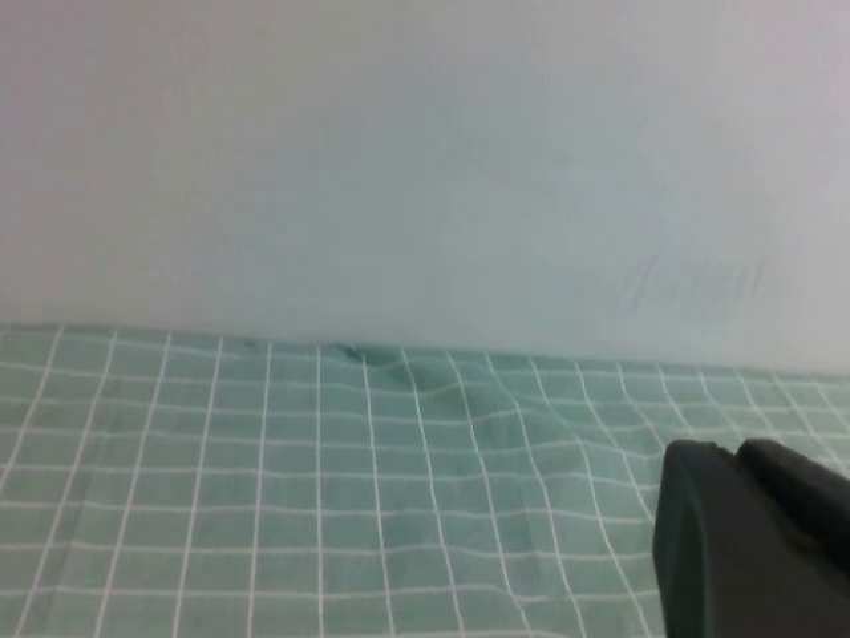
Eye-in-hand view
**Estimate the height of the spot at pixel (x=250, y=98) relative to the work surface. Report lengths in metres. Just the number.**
0.251

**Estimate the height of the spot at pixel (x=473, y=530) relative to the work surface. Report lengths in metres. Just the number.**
0.000

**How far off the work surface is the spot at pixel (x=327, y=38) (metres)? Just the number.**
0.307

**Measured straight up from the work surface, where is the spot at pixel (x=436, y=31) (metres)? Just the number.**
0.322

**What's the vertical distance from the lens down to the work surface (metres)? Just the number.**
0.476

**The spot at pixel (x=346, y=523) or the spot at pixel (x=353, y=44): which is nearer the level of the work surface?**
spot at pixel (x=346, y=523)

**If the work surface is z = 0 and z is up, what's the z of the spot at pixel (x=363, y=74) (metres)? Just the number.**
0.281

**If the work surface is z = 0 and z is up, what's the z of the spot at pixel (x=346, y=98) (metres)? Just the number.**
0.261

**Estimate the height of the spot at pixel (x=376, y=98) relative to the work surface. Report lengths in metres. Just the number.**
0.263

